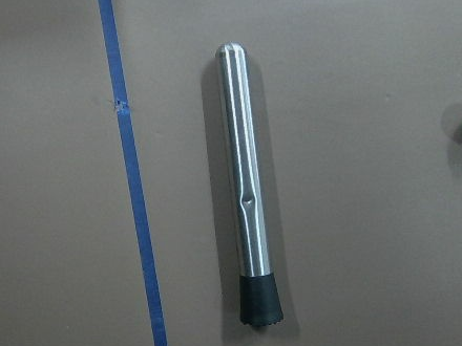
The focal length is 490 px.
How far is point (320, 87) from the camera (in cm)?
38.1
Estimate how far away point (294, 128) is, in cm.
37.9
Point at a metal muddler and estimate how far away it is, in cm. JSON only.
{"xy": [260, 304], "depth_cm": 35.4}
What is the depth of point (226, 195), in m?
0.376
